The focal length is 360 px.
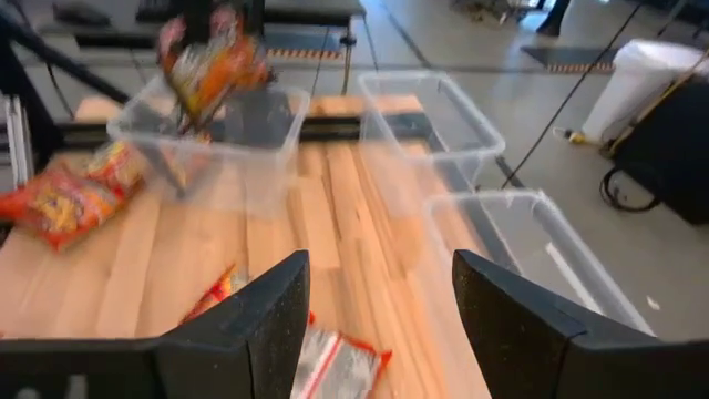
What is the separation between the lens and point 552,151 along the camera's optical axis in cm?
233.7

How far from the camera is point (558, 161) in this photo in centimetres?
226.4

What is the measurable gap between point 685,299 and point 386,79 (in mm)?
1847

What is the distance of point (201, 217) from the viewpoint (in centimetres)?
58.4

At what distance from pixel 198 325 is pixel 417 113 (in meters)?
0.83

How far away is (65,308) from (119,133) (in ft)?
0.78

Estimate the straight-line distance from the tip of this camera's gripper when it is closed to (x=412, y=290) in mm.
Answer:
451

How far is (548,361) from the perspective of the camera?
0.210 feet

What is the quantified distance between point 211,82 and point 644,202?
97.88 inches

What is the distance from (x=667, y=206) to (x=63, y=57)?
273.4 centimetres

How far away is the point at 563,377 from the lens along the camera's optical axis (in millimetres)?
61

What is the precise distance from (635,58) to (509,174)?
0.94m

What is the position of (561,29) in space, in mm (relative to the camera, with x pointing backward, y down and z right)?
(-4062, -1949, 2387)

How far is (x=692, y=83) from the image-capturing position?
1.87m

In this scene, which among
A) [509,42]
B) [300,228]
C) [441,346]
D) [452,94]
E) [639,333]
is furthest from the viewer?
[509,42]

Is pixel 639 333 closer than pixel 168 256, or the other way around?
pixel 639 333

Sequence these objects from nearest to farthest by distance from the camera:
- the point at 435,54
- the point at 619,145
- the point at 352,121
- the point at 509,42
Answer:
the point at 352,121 < the point at 619,145 < the point at 435,54 < the point at 509,42

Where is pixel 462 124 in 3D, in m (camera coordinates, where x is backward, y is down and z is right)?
(-0.666, -0.141, 0.205)

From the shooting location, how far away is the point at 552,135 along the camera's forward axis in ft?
8.10

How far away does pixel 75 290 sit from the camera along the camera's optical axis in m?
0.47

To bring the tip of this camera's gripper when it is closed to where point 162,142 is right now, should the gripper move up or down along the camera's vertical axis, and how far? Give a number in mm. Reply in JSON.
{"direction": "up", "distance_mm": 97}

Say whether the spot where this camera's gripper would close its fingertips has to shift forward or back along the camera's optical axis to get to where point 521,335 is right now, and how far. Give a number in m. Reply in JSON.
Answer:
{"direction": "back", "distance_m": 0.037}

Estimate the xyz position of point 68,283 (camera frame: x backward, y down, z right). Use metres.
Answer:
(-0.481, 0.111, -0.382)

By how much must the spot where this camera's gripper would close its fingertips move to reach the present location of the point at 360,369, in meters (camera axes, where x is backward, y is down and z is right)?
(-0.304, 0.175, 0.000)

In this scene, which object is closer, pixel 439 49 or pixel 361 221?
pixel 361 221

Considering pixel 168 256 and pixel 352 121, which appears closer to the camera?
pixel 168 256

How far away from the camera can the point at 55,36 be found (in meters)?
0.85
